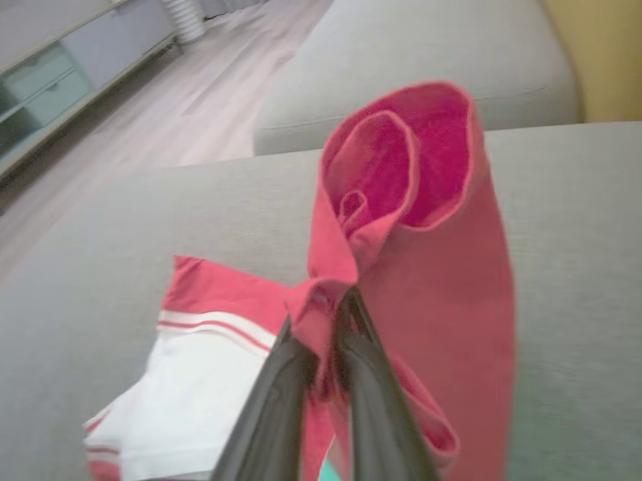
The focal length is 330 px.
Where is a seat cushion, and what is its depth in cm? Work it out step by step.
Location: (381, 45)
Opposite edges: (277, 79), (562, 50)
Size in the image = √((562 - 277)² + (79 - 50)²) = 286 px
True size ≈ 51.3 cm
Depth = focal length · true size / size in the image = 330 · 51.3 / 286 = 59.2 cm
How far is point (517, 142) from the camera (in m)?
0.331
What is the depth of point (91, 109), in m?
2.358
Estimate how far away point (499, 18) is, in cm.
57.8
